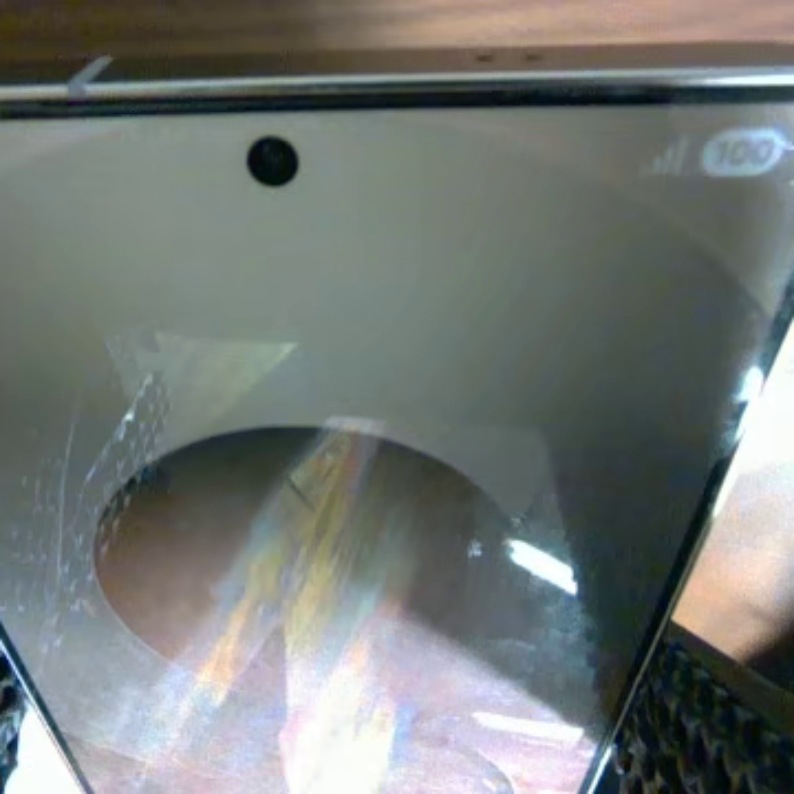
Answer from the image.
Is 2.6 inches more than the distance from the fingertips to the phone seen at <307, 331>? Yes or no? yes
